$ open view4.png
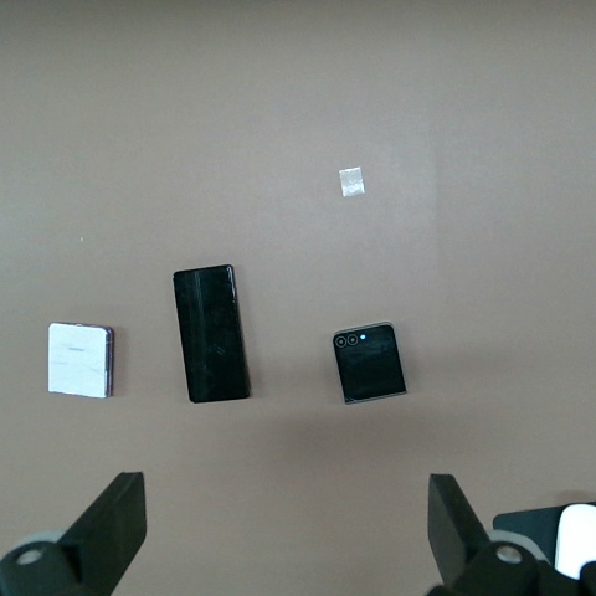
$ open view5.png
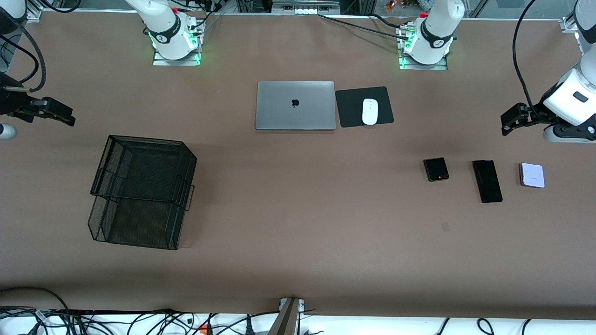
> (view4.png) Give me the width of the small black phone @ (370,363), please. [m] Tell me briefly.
Roughly 0.070 meters.
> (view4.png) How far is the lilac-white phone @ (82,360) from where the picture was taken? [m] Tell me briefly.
Around 0.570 meters.
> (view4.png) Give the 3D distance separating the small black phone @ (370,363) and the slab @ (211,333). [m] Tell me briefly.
Around 0.187 meters, point to point.
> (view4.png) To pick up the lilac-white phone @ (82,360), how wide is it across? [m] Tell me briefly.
Looks like 0.079 meters.
